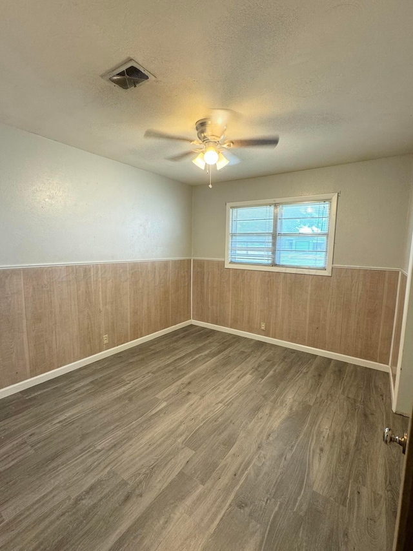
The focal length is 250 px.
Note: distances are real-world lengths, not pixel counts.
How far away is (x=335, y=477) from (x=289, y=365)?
1569mm

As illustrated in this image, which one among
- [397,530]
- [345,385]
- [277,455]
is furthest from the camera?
[345,385]

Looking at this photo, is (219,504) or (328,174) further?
(328,174)

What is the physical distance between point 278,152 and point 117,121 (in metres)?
1.68

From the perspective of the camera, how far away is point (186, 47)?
1307 millimetres

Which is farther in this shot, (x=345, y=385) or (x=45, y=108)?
(x=345, y=385)

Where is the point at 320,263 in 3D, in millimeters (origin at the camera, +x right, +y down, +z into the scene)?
(1561, -159, 3432)

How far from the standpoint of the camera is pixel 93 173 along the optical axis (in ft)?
9.79

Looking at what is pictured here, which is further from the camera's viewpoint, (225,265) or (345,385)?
(225,265)

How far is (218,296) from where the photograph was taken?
4.40m

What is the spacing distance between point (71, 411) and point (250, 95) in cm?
291

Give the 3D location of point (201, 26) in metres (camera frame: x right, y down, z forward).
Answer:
(-0.03, -1.17, 1.18)

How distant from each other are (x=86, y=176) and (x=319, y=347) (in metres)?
3.71

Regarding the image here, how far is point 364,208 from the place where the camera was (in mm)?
3061

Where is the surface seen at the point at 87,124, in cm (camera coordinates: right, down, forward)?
(-105, -132, 220)

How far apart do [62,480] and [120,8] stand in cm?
254

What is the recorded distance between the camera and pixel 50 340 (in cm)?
273

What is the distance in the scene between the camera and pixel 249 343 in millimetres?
3844

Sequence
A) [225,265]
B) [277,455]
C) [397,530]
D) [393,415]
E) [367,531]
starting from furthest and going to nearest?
[225,265]
[393,415]
[277,455]
[367,531]
[397,530]

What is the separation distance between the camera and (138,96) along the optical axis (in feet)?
5.72

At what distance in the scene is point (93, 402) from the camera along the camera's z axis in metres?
2.36

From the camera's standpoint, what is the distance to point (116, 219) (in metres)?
3.30

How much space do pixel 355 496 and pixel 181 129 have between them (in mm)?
2949
